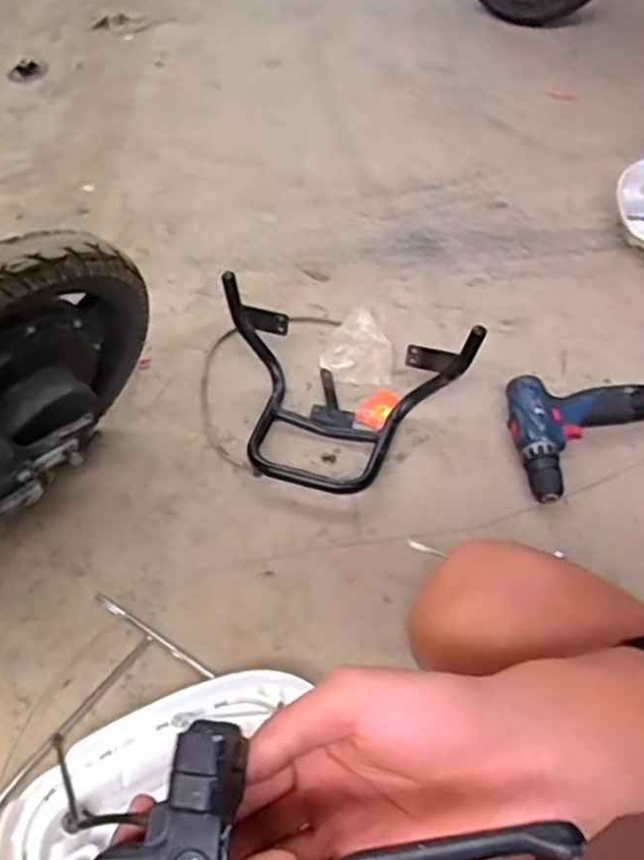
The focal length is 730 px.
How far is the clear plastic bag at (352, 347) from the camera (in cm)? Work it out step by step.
Edges: (356, 308), (356, 386)
Actual span: about 11.2 cm
Apparent span = 386 - 308 = 78 px
Distance from the camera = focal length * actual span / apparent span = 730 * 11.2 / 78 = 104.8 cm
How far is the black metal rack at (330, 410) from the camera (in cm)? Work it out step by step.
Edges: (220, 279), (486, 336)
Actual span: about 34.7 cm
Apparent span = sqrt((486 - 220)^2 + (336 - 279)^2) = 272 px
Distance from the camera = focal length * actual span / apparent span = 730 * 34.7 / 272 = 93.1 cm
